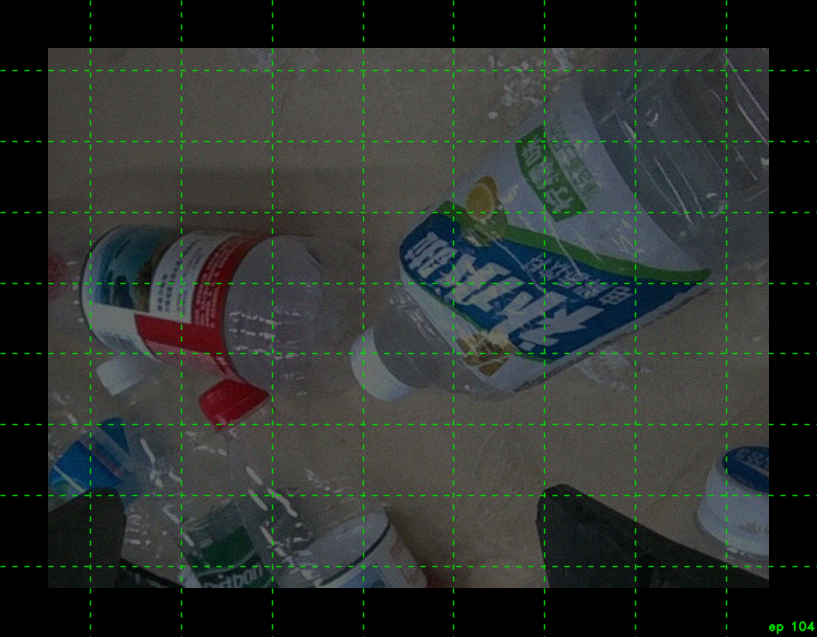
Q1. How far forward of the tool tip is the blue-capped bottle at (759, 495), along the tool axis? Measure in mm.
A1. 27 mm.

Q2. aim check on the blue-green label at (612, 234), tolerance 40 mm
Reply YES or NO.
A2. NO.

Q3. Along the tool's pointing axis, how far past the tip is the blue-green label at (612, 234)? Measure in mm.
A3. 57 mm.

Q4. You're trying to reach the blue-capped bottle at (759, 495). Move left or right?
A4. Right.

